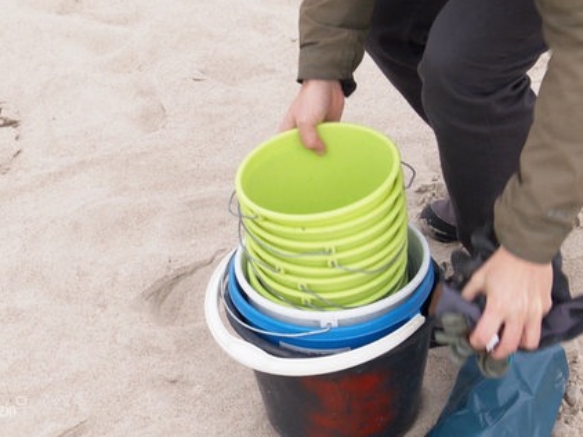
Could you tell me whether the stack of green buckets seen at <325, 219> would fit into a gap 0.11 m wide?
Answer:
No
Tell me the distance from the viewpoint to the green bucket seen at <329, 246>. Tell me briefly.
Answer:
The camera is separated from the green bucket seen at <329, 246> by 1.56 m.
